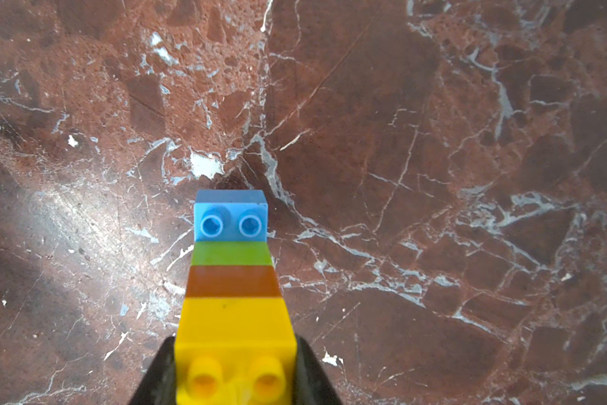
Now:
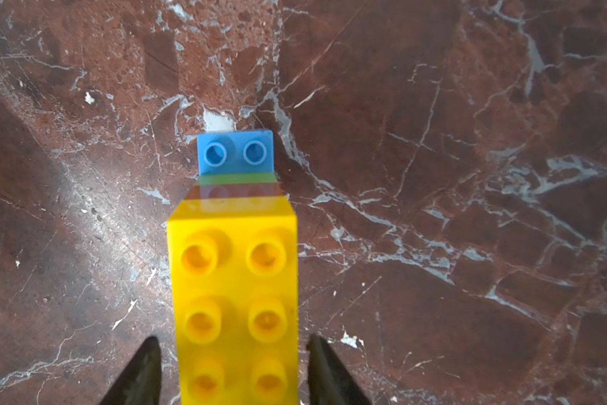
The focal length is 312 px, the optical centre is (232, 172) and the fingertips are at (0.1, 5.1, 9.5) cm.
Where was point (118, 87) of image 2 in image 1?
[102, 130]
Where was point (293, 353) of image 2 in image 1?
out of view
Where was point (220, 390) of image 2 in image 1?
out of view
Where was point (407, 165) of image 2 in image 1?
[386, 202]
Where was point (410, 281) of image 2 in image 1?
[386, 306]
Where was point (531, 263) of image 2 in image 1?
[492, 287]
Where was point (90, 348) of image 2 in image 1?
[82, 378]
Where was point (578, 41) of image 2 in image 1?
[543, 89]
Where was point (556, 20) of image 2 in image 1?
[526, 69]
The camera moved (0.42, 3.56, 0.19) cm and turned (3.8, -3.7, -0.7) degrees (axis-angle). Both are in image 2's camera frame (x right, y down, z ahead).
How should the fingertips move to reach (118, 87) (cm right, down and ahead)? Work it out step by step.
Same point in image 1: (102, 130)
Lens distortion: small
With the camera's turn undone = (102, 130) rotated by (-3.8, 3.7, 0.7) degrees = (126, 150)
Disparity in y = 150 - 87 = 63 px
Pixels from centre = 150 - 172 = -22 px
Depth = (focal length * move down - pixels from centre * move ahead) / disparity = (312 * 3.56 - (-22) * 0.19) / 63 = (1110.72 - (-4.18)) / 63 = 1114.9 / 63 = 17.7 cm
Right of the camera ~ -6.5 cm
Down from the camera ~ -4.4 cm
From the fingertips = (right, down, depth) - fingertips = (-6.5, -4.4, 17.7) - (0.1, 5.1, 9.5) = (-6.6, -9.5, 8.2) cm
Between the fingers? no
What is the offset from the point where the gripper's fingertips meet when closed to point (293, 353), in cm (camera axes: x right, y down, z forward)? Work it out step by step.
Same point in image 1: out of view, so can't triangulate
Estimated depth ~ 7.9 cm
Right of the camera ~ 1.5 cm
Down from the camera ~ 4.3 cm
From the fingertips = (right, down, depth) - fingertips = (1.5, 4.3, 7.9) - (0.1, 5.1, 9.5) = (1.4, -0.8, -1.6) cm
Between the fingers? maybe
